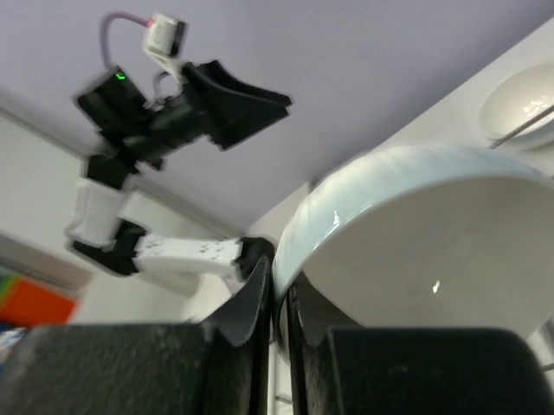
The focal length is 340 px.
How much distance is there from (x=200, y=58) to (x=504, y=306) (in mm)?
687

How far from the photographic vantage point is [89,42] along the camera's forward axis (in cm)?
65.5

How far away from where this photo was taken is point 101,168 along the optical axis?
473 millimetres

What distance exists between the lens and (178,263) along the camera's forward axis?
0.636m

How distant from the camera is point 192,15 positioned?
621 millimetres

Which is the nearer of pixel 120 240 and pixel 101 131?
pixel 101 131

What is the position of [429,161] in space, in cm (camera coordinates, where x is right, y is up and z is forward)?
(4.4, 1.6, 10.2)

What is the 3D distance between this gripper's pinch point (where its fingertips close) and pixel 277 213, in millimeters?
804

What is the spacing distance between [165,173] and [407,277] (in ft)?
2.734

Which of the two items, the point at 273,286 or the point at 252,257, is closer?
the point at 273,286

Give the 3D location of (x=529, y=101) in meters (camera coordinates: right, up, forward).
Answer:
(0.346, 0.157, 0.474)

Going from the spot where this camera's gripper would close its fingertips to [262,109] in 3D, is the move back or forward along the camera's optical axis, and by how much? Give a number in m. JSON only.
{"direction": "forward", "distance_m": 0.230}

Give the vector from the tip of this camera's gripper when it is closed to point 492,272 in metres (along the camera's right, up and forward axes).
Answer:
(0.098, -0.010, 0.006)

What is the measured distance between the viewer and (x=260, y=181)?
91.5cm

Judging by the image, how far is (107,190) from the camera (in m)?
0.504

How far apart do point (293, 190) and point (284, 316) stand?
2.733 feet

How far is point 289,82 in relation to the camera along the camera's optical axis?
0.708 m

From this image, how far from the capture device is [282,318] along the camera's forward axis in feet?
0.352

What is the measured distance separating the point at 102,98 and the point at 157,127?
6.8cm

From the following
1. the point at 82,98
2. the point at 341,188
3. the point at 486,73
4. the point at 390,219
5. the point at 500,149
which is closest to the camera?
the point at 341,188

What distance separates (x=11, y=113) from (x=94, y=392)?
950 mm

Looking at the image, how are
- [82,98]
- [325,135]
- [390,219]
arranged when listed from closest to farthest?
1. [390,219]
2. [82,98]
3. [325,135]

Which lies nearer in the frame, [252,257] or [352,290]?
[352,290]

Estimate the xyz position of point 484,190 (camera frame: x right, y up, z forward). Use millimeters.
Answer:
(84, 9, 142)

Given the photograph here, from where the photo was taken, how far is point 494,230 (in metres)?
0.150

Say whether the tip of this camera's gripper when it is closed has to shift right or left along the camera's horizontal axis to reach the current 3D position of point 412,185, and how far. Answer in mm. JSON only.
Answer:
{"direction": "right", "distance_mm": 37}

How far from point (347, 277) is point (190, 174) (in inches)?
31.40
